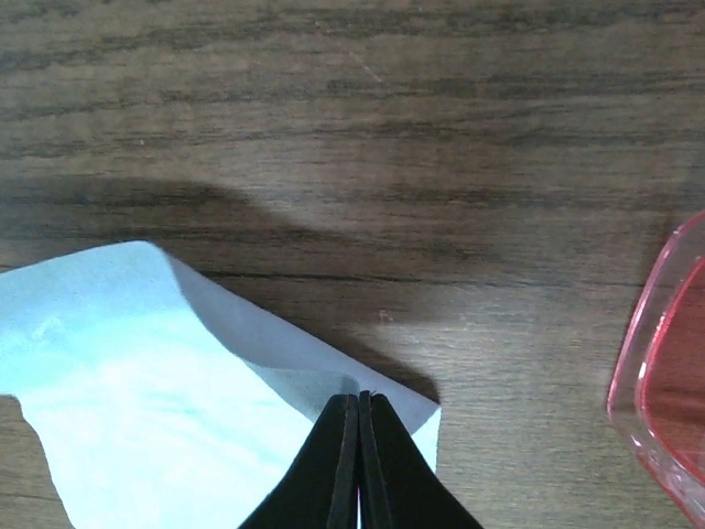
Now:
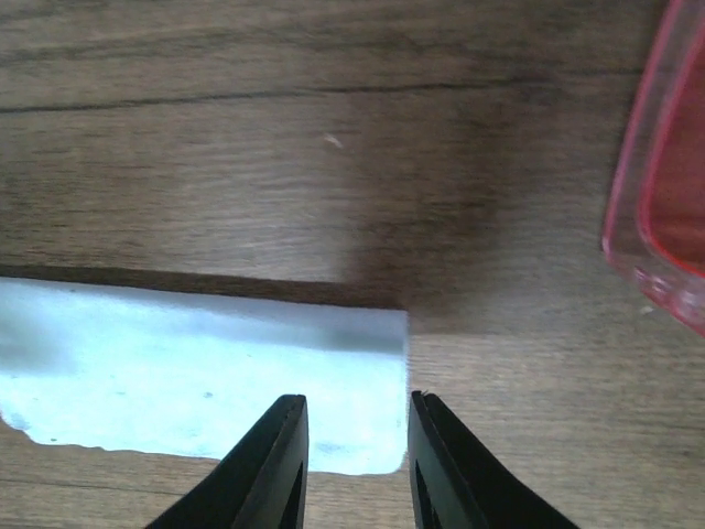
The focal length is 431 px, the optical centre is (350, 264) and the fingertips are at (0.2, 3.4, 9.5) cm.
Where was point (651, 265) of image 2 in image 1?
[645, 438]
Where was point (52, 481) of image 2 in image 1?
out of view
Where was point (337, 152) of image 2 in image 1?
[388, 323]
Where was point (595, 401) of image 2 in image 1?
[596, 524]
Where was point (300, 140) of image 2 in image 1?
[357, 312]
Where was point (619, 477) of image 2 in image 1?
out of view
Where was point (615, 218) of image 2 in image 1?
[617, 388]
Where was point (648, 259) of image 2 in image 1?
[642, 432]
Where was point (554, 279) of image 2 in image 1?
[565, 428]
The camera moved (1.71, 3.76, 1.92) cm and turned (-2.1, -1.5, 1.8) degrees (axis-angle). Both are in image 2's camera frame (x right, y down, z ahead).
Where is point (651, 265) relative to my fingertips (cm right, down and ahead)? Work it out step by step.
In image 1: (645, 438)
Lens distortion: small
Without the rotation = (645, 438) rotated by (2.1, 1.5, -1.8) degrees = (663, 413)
Parallax in y = 413 - 265 = 148 px
Pixels from centre = 413 - 264 = 149 px
Depth = (focal length × move down - pixels from centre × move ahead) / parallax = (431 × 3.76 - 149 × 1.92) / 148 = (1620.56 - 286.08) / 148 = 1334.48 / 148 = 9.0 cm
Right of the camera = (x - centre x) × depth / focal length = (651 - 350) × 9.0 / 431 = 6.3 cm
Down from the camera = (y - centre y) × depth / focal length = (265 - 264) × 9.0 / 431 = 0.0 cm
From the fingertips = (right, down, depth) - fingertips = (6.3, 0.0, 9.0) - (0.2, 3.4, 9.5) = (6.1, -3.4, -0.5) cm
Would the fingertips close on that exact spot? no
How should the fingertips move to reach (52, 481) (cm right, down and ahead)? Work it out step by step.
In image 1: out of view, so can't triangulate
Depth ≈ 16.7 cm
Right of the camera ≈ -11.7 cm
Down from the camera ≈ 8.5 cm
From the fingertips = (right, down, depth) - fingertips = (-11.7, 8.5, 16.7) - (0.2, 3.4, 9.5) = (-11.9, 5.1, 7.2) cm
Would the fingertips close on that exact spot? no
